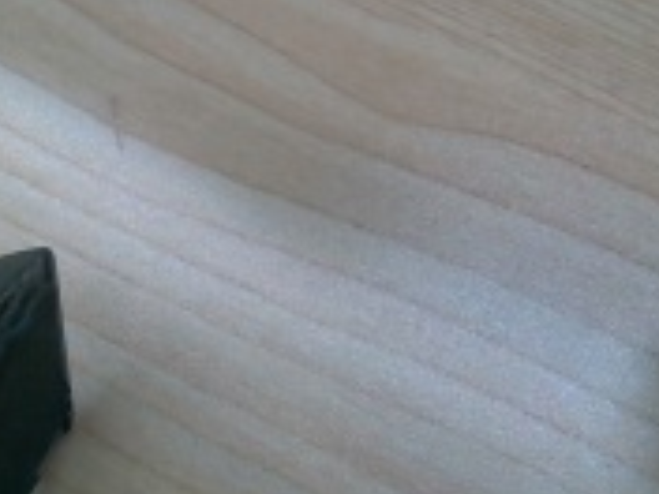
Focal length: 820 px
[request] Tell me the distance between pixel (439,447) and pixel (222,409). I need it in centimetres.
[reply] 2.7cm.
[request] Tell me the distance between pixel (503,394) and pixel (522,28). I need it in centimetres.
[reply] 6.1cm.
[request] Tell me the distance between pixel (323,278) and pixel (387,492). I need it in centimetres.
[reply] 2.9cm.
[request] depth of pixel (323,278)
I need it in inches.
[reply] 4.3in.
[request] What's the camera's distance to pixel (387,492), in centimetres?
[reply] 9.8cm.
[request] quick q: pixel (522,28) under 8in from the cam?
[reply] Yes.
